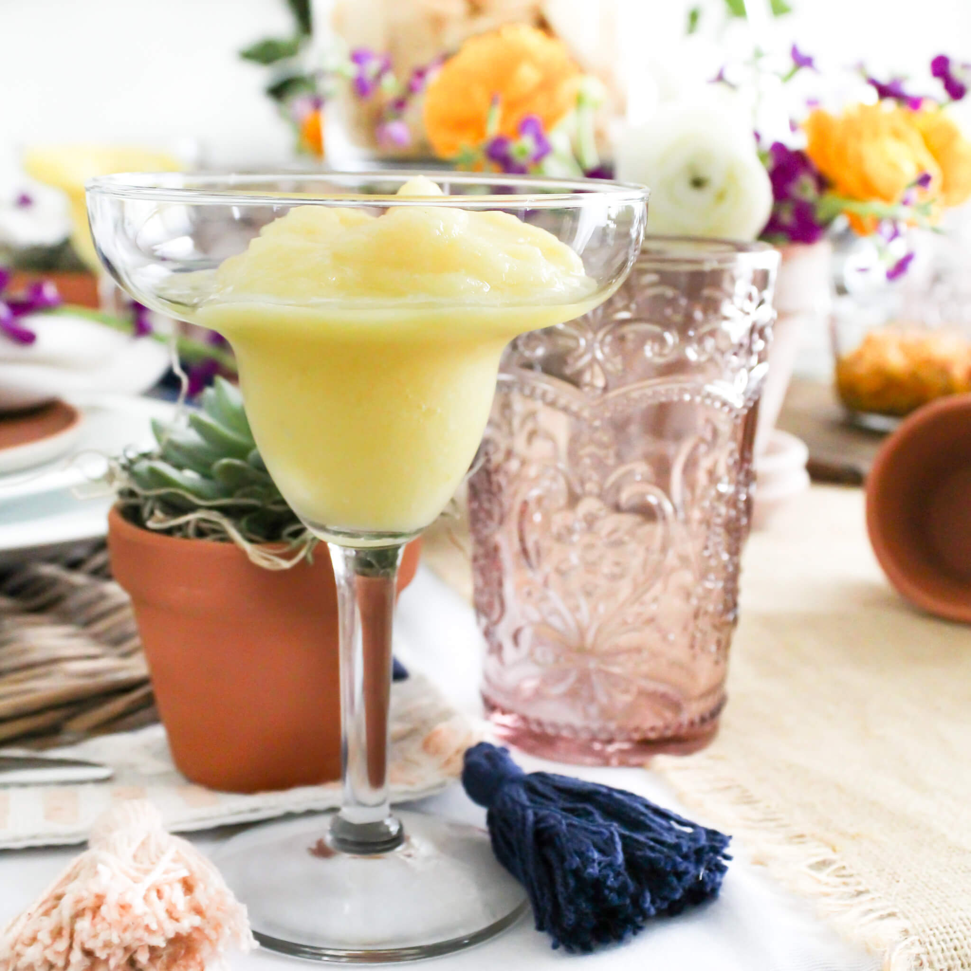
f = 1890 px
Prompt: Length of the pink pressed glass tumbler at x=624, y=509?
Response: Probably 0.139 m.

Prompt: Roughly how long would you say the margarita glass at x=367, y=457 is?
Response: Somewhere around 0.164 m.

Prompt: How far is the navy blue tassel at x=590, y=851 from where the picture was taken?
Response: Depth: 0.399 m.

